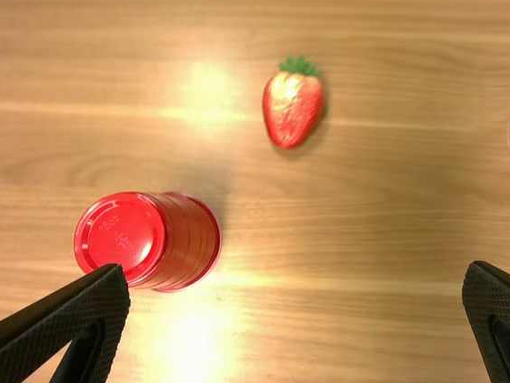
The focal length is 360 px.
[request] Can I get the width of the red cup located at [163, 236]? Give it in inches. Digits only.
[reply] 2.5
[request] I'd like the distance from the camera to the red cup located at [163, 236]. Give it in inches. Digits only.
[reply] 9.3
